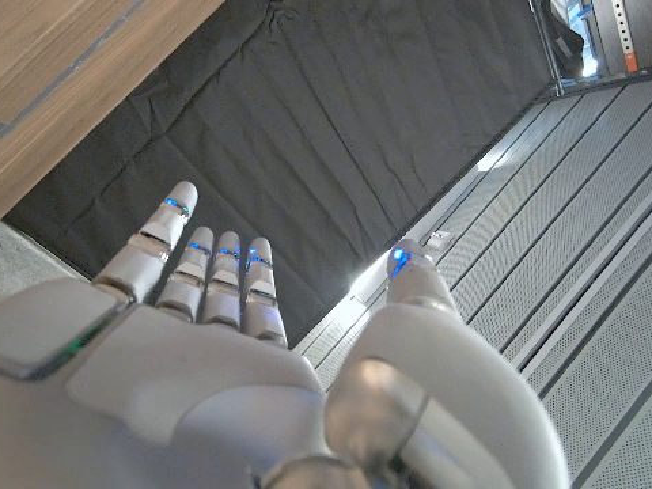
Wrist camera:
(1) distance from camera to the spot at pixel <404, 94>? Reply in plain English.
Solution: I'd say 101.2 centimetres.
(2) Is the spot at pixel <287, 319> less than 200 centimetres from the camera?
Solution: Yes
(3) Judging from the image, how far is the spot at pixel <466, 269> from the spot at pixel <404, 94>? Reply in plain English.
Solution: My estimate is 117.7 centimetres.
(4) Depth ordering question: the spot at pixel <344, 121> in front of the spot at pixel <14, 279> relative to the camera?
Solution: No
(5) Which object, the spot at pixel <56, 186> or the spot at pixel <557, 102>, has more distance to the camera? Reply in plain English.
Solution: The spot at pixel <557, 102>, by depth.
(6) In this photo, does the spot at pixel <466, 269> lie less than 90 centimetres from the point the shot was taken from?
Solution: No
